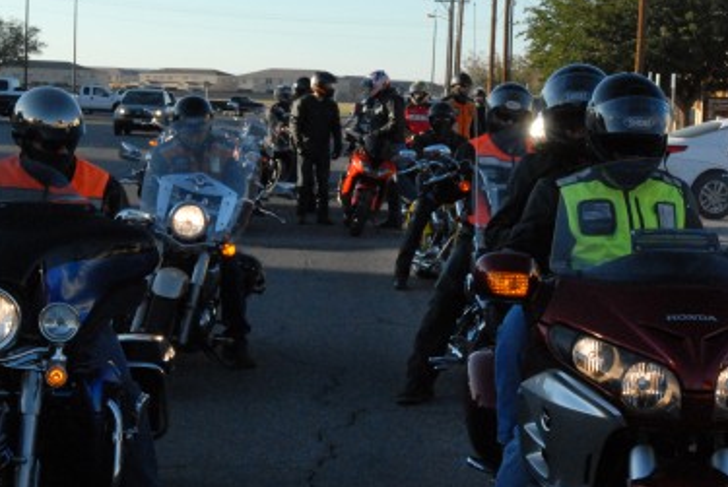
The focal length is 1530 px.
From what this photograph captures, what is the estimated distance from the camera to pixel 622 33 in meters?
59.5

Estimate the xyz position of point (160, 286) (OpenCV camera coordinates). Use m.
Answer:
(-1.11, 0.23, 8.39)

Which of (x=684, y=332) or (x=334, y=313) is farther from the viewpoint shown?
(x=334, y=313)

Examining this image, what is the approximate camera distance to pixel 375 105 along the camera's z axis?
1899cm

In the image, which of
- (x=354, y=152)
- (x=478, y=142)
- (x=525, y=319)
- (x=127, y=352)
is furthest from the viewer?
(x=354, y=152)

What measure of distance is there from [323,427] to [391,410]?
617 mm

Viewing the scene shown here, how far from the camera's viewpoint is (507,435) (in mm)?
4965

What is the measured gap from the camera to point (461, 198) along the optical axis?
974 cm

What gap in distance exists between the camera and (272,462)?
7.08 metres

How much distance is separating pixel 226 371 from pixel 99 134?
1677 inches

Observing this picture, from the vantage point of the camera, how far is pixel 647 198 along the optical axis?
15.6 feet

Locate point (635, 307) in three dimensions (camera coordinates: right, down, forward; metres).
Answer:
(0.74, 0.17, 4.14)

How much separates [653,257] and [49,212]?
196cm

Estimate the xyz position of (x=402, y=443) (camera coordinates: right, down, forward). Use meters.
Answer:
(0.19, 0.99, 7.55)

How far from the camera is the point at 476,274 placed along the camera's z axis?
178 inches

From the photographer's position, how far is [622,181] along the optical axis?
15.6 feet

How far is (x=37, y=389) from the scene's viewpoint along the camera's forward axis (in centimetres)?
481

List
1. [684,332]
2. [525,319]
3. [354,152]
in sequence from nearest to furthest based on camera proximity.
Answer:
[684,332]
[525,319]
[354,152]

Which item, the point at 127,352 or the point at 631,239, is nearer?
the point at 631,239

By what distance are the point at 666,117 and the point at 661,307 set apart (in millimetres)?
1040

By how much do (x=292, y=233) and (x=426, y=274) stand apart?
4603 mm

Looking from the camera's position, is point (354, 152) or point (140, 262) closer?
point (140, 262)

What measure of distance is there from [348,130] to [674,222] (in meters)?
16.0
